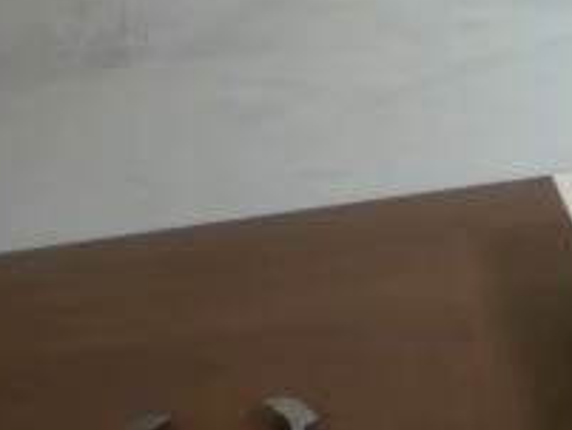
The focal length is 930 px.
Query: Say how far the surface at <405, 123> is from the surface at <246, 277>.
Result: roughly 0.150 metres
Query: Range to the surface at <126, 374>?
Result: Somewhere near 0.479 metres.
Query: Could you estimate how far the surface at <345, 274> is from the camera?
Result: Close to 0.533 metres.
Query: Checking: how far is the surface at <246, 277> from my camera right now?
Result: Roughly 0.553 metres.
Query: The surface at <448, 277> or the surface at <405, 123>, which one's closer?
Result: That's the surface at <448, 277>.
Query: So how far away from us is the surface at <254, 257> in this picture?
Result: I'd say 0.580 metres.
